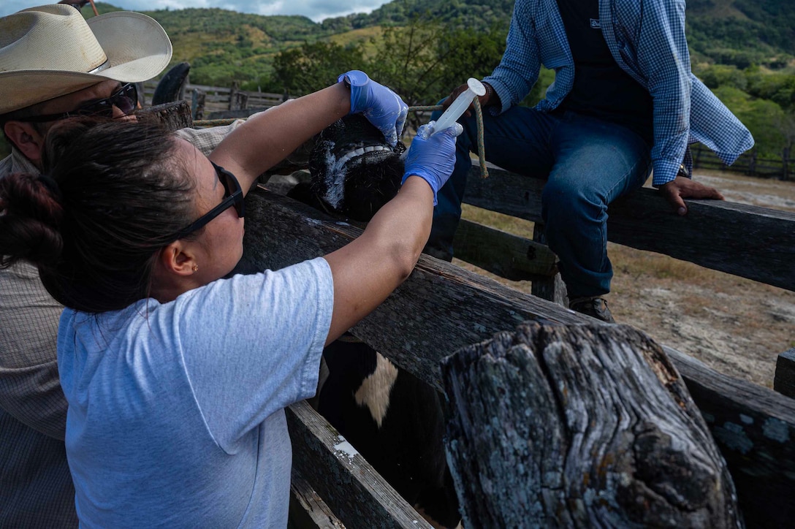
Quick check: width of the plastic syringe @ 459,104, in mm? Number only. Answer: 27
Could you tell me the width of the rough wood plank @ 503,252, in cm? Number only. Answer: 13.4
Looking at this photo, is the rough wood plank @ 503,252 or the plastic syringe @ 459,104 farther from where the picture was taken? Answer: rough wood plank
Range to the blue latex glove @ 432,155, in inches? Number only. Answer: 41.5
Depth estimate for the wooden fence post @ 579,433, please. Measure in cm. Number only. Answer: 60.3
